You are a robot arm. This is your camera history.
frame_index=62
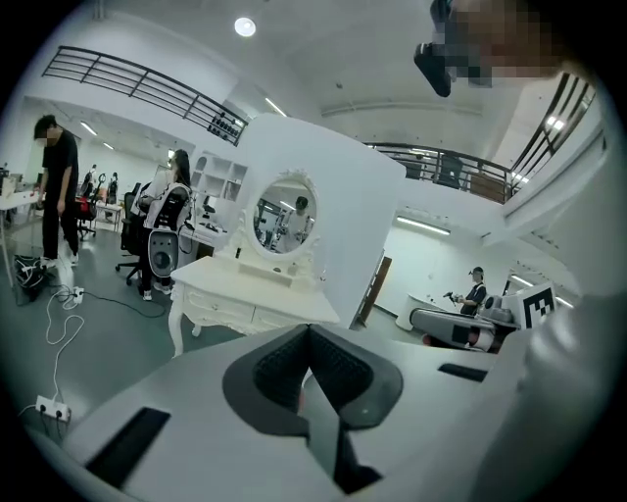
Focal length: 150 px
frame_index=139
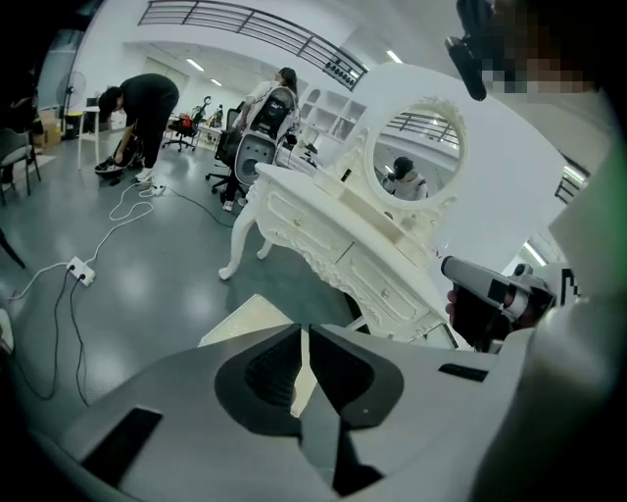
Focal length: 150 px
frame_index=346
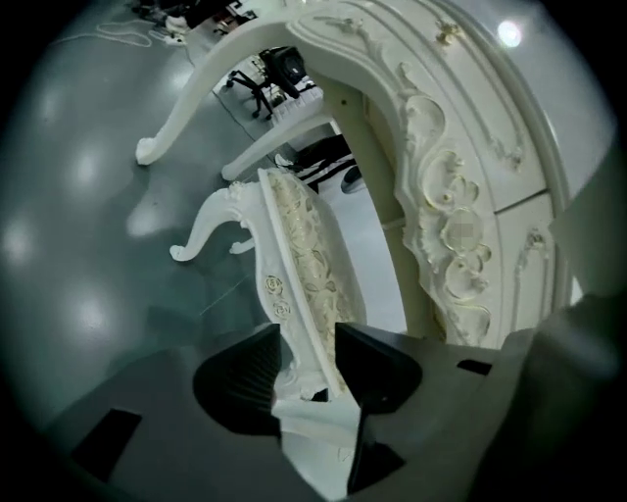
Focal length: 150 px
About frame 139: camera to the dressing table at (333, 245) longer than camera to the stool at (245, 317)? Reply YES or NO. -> YES.
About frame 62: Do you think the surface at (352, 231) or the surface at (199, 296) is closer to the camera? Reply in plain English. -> The surface at (199, 296) is closest.
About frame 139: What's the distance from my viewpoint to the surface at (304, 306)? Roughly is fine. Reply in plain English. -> I'd estimate 109 cm.
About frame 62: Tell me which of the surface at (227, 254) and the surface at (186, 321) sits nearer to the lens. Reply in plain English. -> Should be the surface at (227, 254).
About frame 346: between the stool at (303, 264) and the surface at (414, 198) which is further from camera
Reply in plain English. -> Farther: the stool at (303, 264)
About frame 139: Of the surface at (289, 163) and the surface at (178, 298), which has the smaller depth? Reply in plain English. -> That's the surface at (178, 298).
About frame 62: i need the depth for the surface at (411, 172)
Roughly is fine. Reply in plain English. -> I'd estimate 247 cm.
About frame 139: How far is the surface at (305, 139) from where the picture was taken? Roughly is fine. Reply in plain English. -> 202 cm.
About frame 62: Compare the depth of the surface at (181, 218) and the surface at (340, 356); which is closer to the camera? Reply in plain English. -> The nearer one is the surface at (340, 356).
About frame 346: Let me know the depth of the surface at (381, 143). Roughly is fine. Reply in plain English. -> The camera is 38 cm from the surface at (381, 143).
